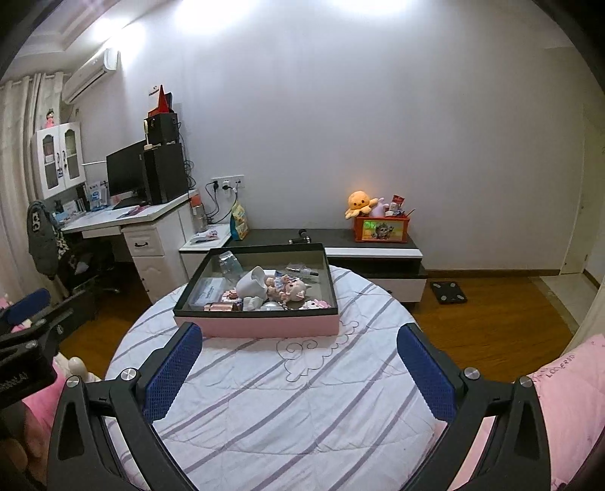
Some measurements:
Q1. How much distance separates the camera from point (338,298)?
A) 21 cm
B) 10 cm
C) 45 cm
A1. C)

Q2. Which is farther out, the orange toy box located at (382,228) or the doll located at (289,289)?
A) the doll
B) the orange toy box
A2. B)

Q3. Is the white cup located at (252,283) less than 18 cm out from the lens?
A) No
B) Yes
A3. A)

Q4. Is the distance from the camera to the low black-and-white cabinet located at (374,249) greater than the distance to the striped quilt located at (294,397)?
A) No
B) Yes
A4. B)

Q5. Next, the distance between point (338,298) and the orange toy box located at (382,228).
A) 29 cm
B) 54 cm
C) 100 cm
D) 16 cm
A5. C)

Q6. How far into the scene is point (171,85), counting from the camera?
A) 190 cm
B) 115 cm
C) 313 cm
D) 70 cm
A6. B)

